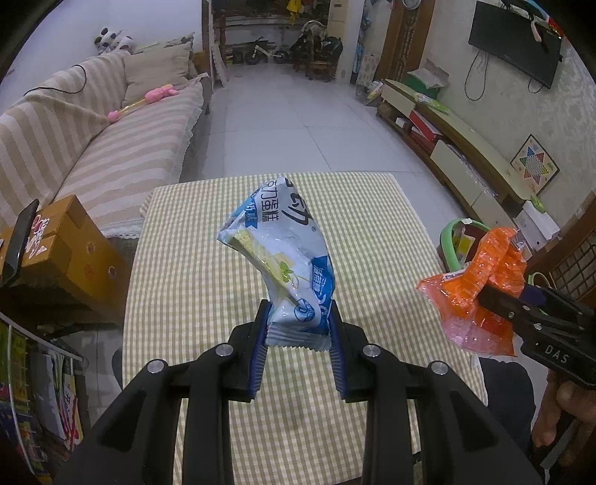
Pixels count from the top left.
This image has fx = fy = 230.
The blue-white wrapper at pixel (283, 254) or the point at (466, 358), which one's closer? blue-white wrapper at pixel (283, 254)
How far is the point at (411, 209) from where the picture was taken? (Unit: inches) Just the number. 17.1
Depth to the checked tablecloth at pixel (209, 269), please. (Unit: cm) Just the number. 31.7
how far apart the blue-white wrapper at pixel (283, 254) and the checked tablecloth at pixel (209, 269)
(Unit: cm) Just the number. 25.0
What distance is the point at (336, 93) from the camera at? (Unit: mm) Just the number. 2139
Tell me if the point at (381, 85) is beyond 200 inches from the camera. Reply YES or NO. NO
